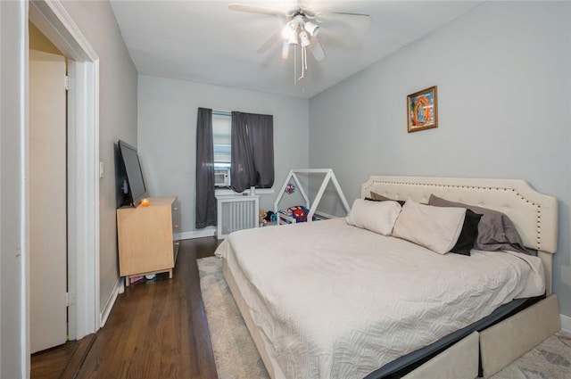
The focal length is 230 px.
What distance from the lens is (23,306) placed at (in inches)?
34.5

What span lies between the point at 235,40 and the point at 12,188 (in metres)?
2.42

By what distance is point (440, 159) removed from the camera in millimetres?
2359

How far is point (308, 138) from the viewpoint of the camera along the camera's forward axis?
4.68 meters

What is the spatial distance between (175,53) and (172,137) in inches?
50.2

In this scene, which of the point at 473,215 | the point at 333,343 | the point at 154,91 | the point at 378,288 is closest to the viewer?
the point at 333,343

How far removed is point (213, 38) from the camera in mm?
2500

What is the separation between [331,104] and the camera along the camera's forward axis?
3.93m

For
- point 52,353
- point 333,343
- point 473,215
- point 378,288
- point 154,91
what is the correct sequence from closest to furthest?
point 333,343 < point 378,288 < point 52,353 < point 473,215 < point 154,91

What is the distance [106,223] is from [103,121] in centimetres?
80

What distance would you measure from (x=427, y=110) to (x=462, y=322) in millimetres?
2065

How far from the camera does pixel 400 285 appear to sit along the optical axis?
119cm

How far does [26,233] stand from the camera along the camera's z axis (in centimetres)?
90

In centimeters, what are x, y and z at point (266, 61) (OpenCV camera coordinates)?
(-25, -170, 301)

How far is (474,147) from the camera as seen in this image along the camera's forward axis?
6.82ft

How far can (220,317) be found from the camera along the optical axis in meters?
1.77

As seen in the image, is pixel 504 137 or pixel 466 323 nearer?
pixel 466 323

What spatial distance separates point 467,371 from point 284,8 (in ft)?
9.31

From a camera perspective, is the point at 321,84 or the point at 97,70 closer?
the point at 97,70

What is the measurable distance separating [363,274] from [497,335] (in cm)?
83

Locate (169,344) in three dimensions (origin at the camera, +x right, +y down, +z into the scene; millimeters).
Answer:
(-767, 1023, 1500)

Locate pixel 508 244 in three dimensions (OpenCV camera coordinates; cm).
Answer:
(165, 41, 169)
